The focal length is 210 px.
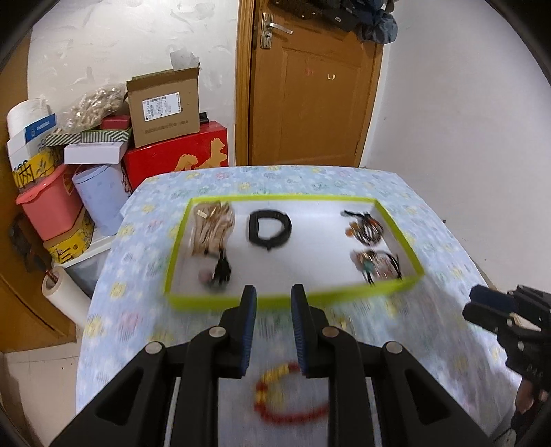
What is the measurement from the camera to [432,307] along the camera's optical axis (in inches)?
7.81

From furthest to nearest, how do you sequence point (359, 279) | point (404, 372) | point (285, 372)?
point (359, 279), point (285, 372), point (404, 372)

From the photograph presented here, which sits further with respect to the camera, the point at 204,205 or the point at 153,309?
the point at 204,205

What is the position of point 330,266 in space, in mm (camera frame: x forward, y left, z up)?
(239, -68, -36)

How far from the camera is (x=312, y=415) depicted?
12.4 centimetres

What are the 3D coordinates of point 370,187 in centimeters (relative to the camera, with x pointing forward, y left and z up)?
(39.2, -19.9, 9.9)

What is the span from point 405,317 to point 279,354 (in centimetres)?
14.7

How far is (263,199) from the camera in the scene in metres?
0.285

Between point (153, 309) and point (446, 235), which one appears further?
point (446, 235)

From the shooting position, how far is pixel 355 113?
1074mm

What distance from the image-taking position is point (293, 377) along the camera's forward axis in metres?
0.151

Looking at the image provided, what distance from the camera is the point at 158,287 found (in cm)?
20.4

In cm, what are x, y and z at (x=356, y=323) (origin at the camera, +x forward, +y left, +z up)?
(18.9, -8.5, -8.9)

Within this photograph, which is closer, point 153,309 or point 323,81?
point 153,309

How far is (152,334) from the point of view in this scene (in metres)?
0.165

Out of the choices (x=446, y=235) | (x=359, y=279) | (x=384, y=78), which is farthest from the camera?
(x=384, y=78)

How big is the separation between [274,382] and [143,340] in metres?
0.128

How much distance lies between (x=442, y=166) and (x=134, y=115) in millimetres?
1468

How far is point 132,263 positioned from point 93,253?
1.865ft

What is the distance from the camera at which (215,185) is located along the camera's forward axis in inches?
14.03

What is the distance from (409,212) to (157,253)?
0.425 metres

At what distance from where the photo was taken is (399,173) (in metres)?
1.180

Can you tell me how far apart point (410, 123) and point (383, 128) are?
0.735 ft
